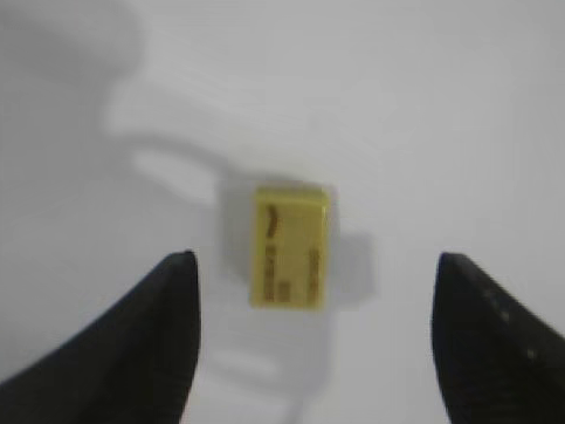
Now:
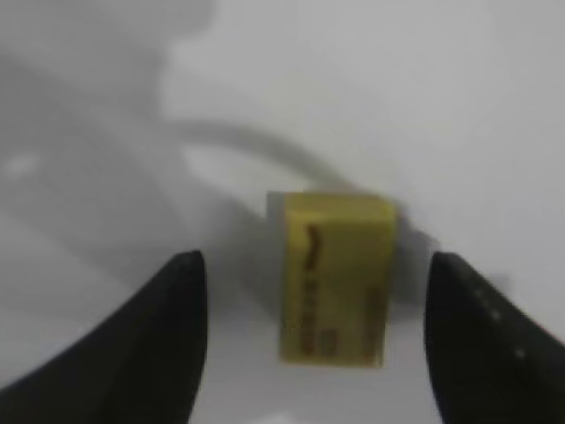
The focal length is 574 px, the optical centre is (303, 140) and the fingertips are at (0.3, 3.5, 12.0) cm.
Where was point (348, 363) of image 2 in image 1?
[298, 306]
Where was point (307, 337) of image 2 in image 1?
[268, 287]
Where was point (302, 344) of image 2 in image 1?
[265, 292]
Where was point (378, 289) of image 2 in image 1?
[318, 252]
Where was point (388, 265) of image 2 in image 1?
[327, 235]
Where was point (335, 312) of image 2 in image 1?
[288, 268]
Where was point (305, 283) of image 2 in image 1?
[267, 247]
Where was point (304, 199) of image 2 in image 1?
[266, 187]
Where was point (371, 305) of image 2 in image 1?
[313, 263]
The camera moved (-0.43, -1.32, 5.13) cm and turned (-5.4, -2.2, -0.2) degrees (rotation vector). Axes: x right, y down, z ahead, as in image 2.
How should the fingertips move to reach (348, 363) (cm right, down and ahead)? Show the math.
In image 1: (298, 306)
Lens distortion: small
With the camera's turn undone = (298, 306) rotated by (5.4, 2.2, 0.2) degrees = (319, 249)
Disparity in y = 249 - 363 = -114 px
Pixels from centre = 249 - 140 = 109 px
Depth = (focal length * move down - pixels from centre * move ahead) / disparity = (574 * (-1.32) - 109 * 5.13) / (-114) = (-757.68 - 559.17) / (-114) = -1316.85 / (-114) = 11.6 cm
Right of the camera = (x - centre x) * depth / focal length = (348 - 303) * 11.6 / 574 = 0.9 cm
Down from the camera = (y - centre y) * depth / focal length = (363 - 140) * 11.6 / 574 = 4.5 cm
From the fingertips = (right, down, depth) - fingertips = (0.9, 4.5, 11.6) - (0.3, 3.5, 12.0) = (0.6, 1.0, -0.4) cm
Would closing now pinch that exact spot? yes
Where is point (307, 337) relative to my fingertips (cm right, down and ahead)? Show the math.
In image 1: (268, 287)
Lens distortion: small
With the camera's turn undone = (268, 287) rotated by (5.4, 2.2, 0.2) degrees = (290, 230)
Disparity in y = 230 - 337 = -107 px
Pixels from centre = 230 - 140 = 90 px
Depth = (focal length * move down - pixels from centre * move ahead) / disparity = (574 * (-1.32) - 90 * 5.13) / (-107) = (-757.68 - 461.7) / (-107) = -1219.38 / (-107) = 11.4 cm
Right of the camera = (x - centre x) * depth / focal length = (307 - 303) * 11.4 / 574 = 0.1 cm
Down from the camera = (y - centre y) * depth / focal length = (337 - 140) * 11.4 / 574 = 3.9 cm
From the fingertips = (right, down, depth) - fingertips = (0.1, 3.9, 11.4) - (0.3, 3.5, 12.0) = (-0.2, 0.4, -0.6) cm
Would closing now pinch that exact spot? yes
